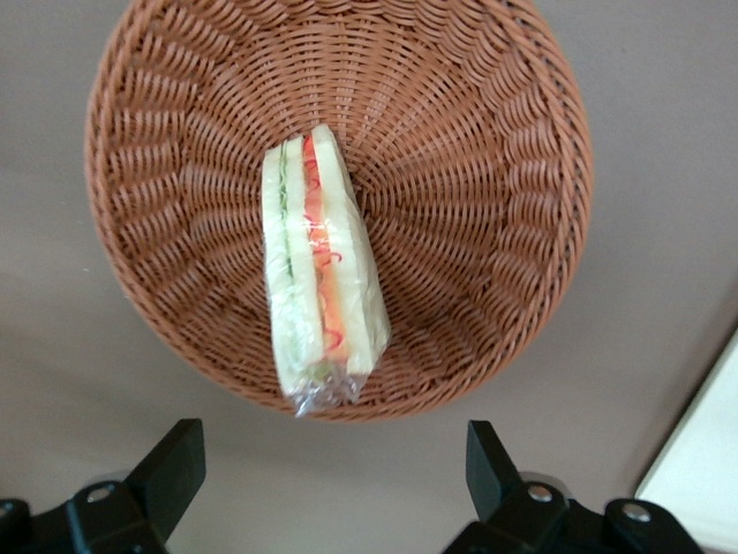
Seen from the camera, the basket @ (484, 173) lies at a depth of 28 cm.
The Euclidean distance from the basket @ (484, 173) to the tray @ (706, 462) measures 30 cm.
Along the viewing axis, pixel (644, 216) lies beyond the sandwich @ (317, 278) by 7 cm.
